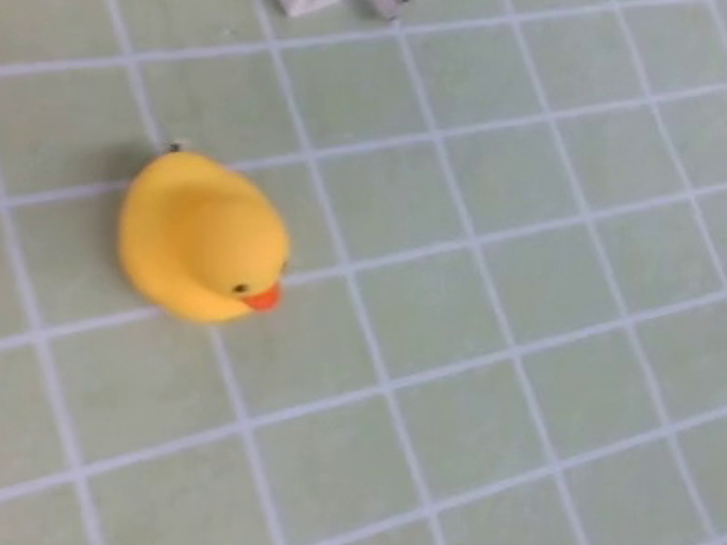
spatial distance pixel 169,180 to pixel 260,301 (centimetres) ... 4
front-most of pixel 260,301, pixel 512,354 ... pixel 260,301
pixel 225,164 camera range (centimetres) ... 35
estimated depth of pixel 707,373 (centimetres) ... 39
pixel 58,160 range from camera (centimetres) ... 33
